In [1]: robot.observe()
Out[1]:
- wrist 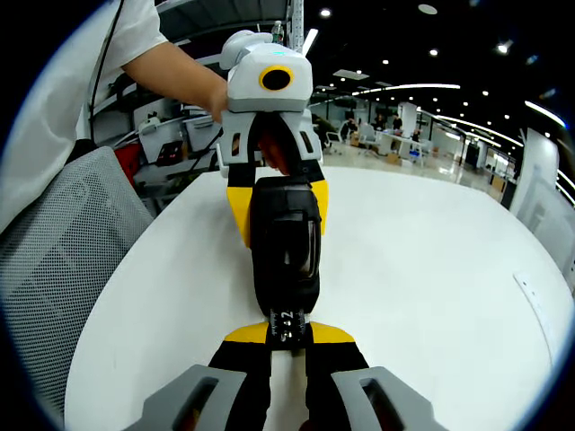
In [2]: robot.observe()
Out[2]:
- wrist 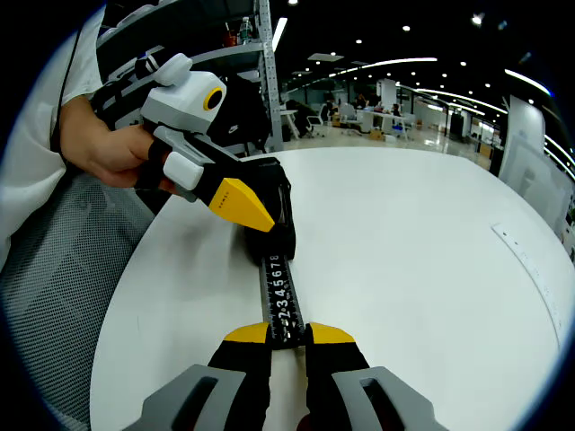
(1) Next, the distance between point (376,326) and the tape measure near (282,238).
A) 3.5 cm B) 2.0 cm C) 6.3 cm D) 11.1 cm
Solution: D
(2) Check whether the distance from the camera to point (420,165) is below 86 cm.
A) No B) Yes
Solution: B
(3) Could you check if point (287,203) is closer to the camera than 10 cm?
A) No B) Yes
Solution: A
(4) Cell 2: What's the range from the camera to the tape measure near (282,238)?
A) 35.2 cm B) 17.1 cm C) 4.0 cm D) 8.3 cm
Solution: B
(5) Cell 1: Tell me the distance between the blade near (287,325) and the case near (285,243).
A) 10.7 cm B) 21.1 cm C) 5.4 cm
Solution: C
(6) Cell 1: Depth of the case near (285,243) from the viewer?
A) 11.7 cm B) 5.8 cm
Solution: A
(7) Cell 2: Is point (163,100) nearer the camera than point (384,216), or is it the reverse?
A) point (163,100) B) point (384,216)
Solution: A
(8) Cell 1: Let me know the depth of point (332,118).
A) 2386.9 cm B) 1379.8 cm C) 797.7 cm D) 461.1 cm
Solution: D
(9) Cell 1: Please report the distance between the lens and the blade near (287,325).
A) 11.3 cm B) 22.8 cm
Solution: A
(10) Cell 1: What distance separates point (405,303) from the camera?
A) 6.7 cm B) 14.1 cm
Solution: B
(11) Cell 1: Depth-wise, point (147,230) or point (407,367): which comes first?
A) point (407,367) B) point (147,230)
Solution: A
